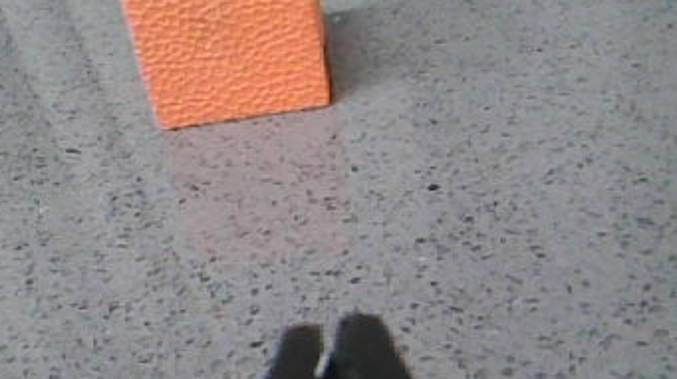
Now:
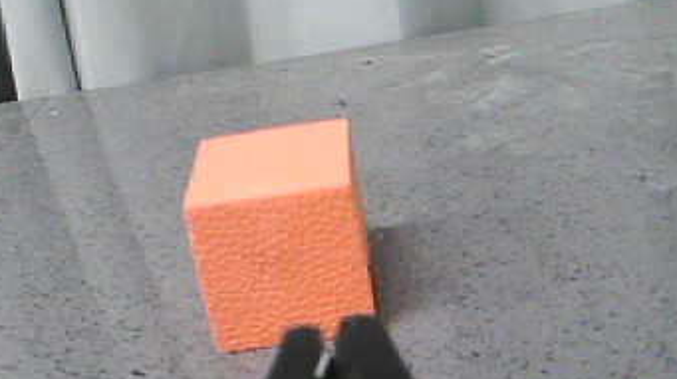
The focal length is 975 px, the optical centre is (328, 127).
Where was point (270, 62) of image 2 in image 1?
out of view
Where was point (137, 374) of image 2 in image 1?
[73, 151]
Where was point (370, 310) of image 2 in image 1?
[321, 81]
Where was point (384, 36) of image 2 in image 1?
out of view
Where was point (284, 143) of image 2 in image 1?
out of view
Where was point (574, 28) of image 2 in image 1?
out of view
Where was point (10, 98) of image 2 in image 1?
out of view
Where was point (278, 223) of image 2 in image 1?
out of view
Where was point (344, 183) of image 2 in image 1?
out of view
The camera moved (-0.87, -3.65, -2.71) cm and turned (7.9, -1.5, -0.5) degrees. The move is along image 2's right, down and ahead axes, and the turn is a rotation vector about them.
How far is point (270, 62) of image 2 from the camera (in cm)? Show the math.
In image 1: out of view, so can't triangulate
Depth ≈ 67.4 cm
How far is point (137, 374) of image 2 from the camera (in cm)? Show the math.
In image 1: (73, 151)
Lens distortion: small
With the camera's turn undone = (73, 151) rotated by (-7.9, 1.5, 0.5) degrees = (96, 284)
Parallax in y = 284 - 374 = -90 px
Pixels from centre = 284 - 127 = 157 px
Depth = (focal length · move down - pixels from centre · move ahead) / parallax = (975 · (-3.65) - 157 · (-2.71)) / (-90) = (-3558.75 - (-425.47)) / (-90) = -3133.28 / (-90) = 34.8 cm
